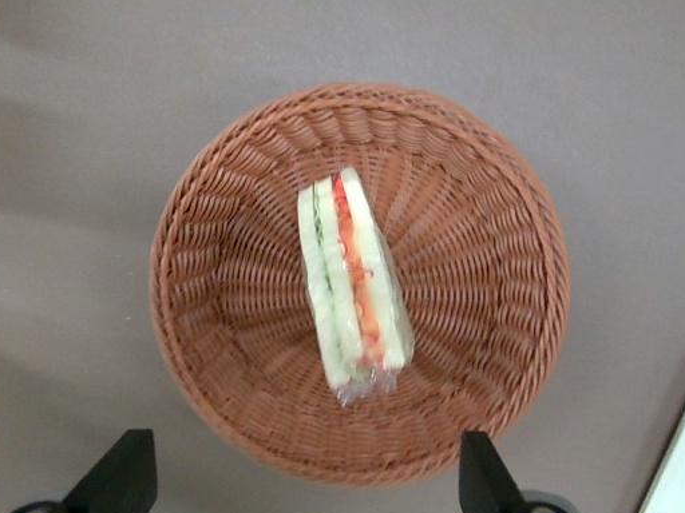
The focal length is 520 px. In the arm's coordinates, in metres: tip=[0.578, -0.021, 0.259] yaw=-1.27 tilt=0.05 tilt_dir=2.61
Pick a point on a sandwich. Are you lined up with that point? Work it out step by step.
Sandwich: at (353, 286)
Going straight down, the gripper lands at: (337, 314)
Gap right in the picture ≈ 0.010 m
Gap up in the picture ≈ 0.014 m
Picture right, in the arm's axes = (cos(yaw), sin(yaw)) = (cos(-1.27), sin(-1.27)) = (0.296, -0.955)
Picture up, in the arm's axes = (-sin(yaw), cos(yaw)) = (0.955, 0.296)
Move = gap right × picture right + gap up × picture up = 0.010 × (0.296, -0.955) + 0.014 × (0.955, 0.296) = (0.016, -0.005) m
New position = tip + move = (0.578, -0.021) + (0.016, -0.005) = (0.594, -0.026) m
Distance to move = √(0.016² + (-0.005)²) = 0.017 m
Lined up (within 0.02 m)? 0.017 < 0.02, so yes
